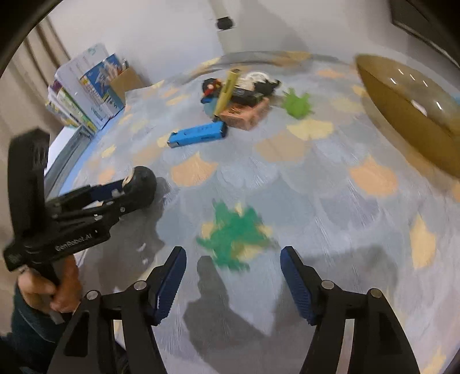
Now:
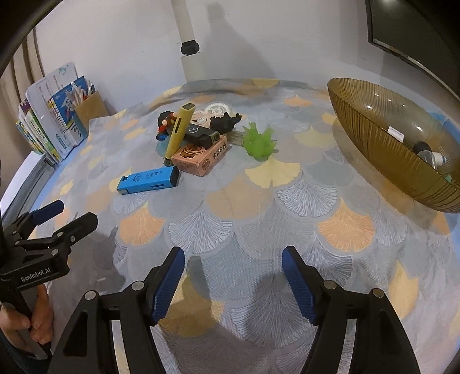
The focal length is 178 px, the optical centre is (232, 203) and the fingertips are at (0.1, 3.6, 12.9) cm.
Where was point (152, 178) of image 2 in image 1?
[203, 131]
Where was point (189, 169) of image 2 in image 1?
[237, 123]
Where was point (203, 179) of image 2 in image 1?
[249, 133]
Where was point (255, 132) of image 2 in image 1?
[294, 96]
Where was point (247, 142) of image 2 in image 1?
[287, 104]
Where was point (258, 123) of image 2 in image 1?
[296, 89]
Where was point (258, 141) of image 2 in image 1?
[297, 103]
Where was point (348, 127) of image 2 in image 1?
[375, 98]
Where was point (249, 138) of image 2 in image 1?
[289, 101]
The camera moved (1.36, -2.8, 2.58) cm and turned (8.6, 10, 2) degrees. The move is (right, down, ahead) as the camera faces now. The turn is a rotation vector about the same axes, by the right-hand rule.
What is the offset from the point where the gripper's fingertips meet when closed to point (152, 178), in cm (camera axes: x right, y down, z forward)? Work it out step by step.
Same point in image 1: (203, 131)
Lens distortion: too large to triangulate
Depth by eye ≈ 18.1 cm
Right of the camera ≈ -8.8 cm
Down from the camera ≈ -2.8 cm
From the fingertips = (right, down, depth) − fingertips = (-8.8, -2.8, 18.1) − (0.1, 3.6, 12.9) = (-8.9, -6.4, 5.2) cm
Between the fingers? no
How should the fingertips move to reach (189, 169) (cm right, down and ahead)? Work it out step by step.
Same point in image 1: (237, 123)
Lens distortion: too large to triangulate
Depth by eye ≈ 18.4 cm
Right of the camera ≈ -4.6 cm
Down from the camera ≈ -3.7 cm
From the fingertips = (right, down, depth) − fingertips = (-4.6, -3.7, 18.4) − (0.1, 3.6, 12.9) = (-4.7, -7.3, 5.5) cm
Between the fingers? no
